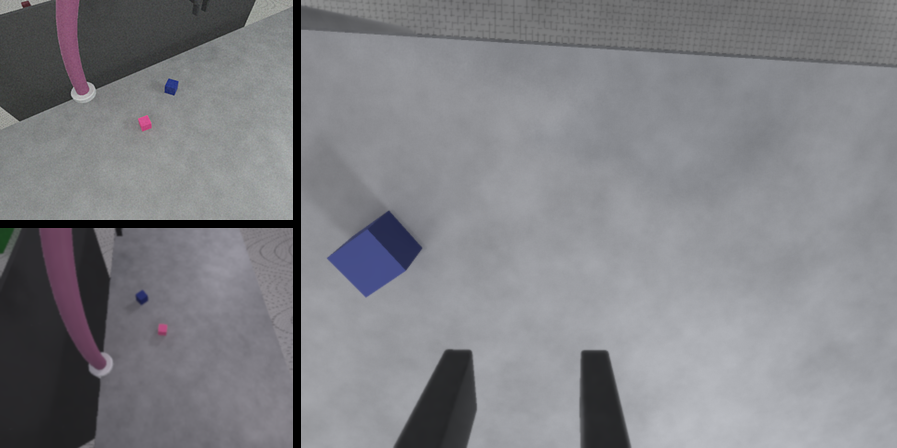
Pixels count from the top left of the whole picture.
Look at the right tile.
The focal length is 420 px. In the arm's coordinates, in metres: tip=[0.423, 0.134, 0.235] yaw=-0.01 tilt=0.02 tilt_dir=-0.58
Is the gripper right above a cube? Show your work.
Cube: at (375, 254)
Going straight down, the gripper lands at: (549, 169)
Gap right in the image ≈ -0.122 m
Gap up in the image ≈ -0.053 m
Image right, in the arm's axes = (cos(yaw), sin(yaw)) = (cos(-0.01), sin(-0.01)) = (1.000, -0.010)
Image up, in the arm's axes = (-sin(yaw), cos(yaw)) = (0.010, 1.000)
Move = gap right × image right + gap up × image up = -0.122 × (1.000, -0.010) + (-0.053) × (0.010, 1.000) = (-0.123, -0.052) m
New position = tip + move = (0.423, 0.134) + (-0.123, -0.052) = (0.300, 0.082) m
Length of the move = √((-0.123)² + (-0.052)²) = 0.134 m
Lined up (within 0.02 m)? 0.134 ≥ 0.02, so no
